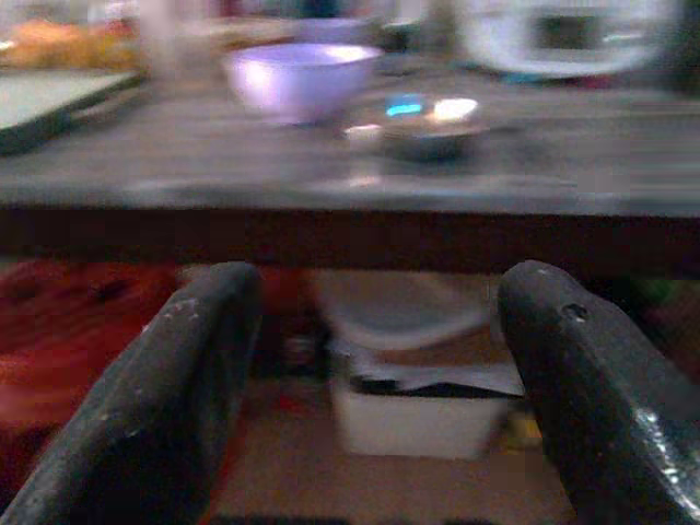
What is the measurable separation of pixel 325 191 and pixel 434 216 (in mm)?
84

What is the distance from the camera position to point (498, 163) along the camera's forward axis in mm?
381

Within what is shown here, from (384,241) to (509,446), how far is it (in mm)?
770

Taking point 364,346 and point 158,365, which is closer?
point 158,365

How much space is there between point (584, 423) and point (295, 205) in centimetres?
28.2

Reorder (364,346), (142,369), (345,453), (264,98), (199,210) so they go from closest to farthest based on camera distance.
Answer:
(142,369), (199,210), (264,98), (364,346), (345,453)

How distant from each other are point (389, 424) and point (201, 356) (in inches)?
33.73

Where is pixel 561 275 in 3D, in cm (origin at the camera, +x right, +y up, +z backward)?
(4.2, -0.2, -9.1)

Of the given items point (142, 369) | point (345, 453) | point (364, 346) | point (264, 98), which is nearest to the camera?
point (142, 369)

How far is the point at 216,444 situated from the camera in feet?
0.24

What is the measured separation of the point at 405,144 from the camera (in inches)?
14.14

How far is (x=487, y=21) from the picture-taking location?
0.65 meters

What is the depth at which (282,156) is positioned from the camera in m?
0.39

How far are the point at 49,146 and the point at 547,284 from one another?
1.499 feet

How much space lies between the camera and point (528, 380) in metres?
0.09

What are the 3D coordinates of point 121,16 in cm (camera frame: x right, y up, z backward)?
(-31.7, 33.2, -58.8)

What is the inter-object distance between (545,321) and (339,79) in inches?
14.84

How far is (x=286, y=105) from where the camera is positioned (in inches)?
16.43

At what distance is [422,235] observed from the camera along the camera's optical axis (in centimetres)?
34.2

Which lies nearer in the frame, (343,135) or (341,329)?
(343,135)

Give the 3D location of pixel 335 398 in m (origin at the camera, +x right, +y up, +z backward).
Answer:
(-0.052, -0.316, -1.040)

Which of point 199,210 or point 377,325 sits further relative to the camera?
point 377,325

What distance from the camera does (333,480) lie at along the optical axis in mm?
876
